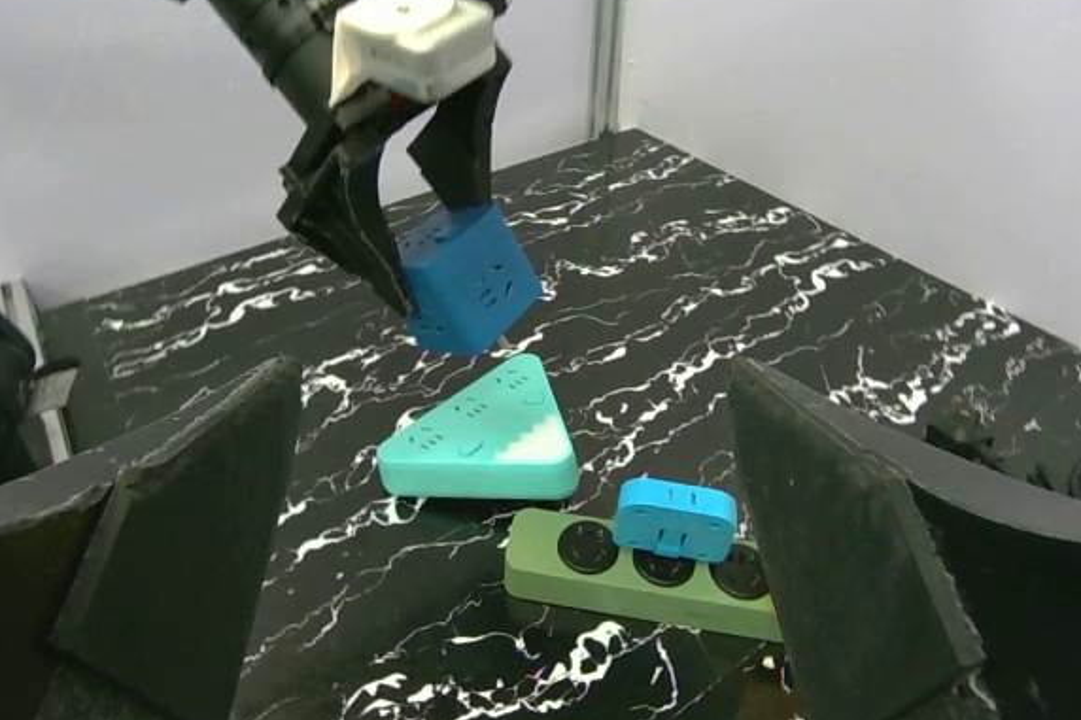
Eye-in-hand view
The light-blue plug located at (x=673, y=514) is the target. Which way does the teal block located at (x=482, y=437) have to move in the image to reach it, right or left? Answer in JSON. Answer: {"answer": "right"}
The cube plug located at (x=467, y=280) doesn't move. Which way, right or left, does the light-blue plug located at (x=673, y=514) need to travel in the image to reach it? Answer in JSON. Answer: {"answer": "left"}
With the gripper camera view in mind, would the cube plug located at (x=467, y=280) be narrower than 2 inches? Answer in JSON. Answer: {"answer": false}
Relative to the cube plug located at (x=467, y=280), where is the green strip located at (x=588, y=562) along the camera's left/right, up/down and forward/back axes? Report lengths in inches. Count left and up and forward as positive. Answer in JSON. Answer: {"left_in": -2.6, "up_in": -6.5, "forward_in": 2.0}
